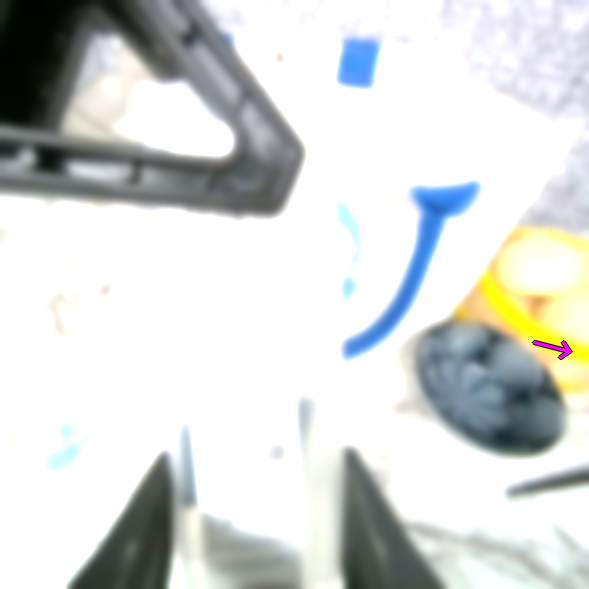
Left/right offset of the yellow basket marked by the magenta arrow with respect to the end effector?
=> right: 28.6 cm
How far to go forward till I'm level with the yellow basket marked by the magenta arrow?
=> around 18.4 cm
